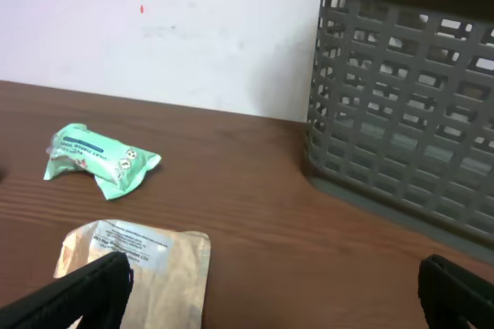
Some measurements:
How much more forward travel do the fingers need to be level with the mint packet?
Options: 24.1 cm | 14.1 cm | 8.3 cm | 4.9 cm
24.1 cm
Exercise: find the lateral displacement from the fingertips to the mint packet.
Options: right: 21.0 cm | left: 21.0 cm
left: 21.0 cm
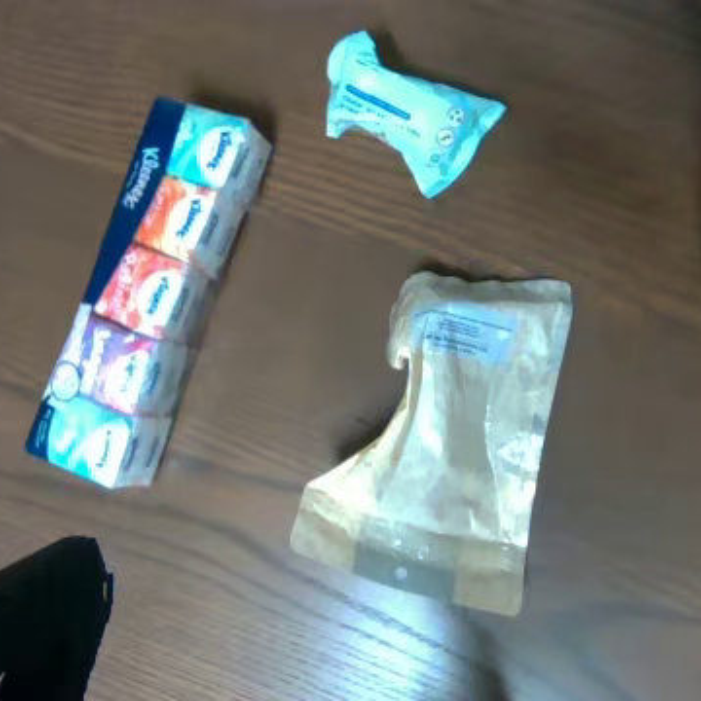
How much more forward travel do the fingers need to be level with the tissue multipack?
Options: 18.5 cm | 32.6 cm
32.6 cm
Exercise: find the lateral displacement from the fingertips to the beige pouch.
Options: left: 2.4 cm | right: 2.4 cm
right: 2.4 cm
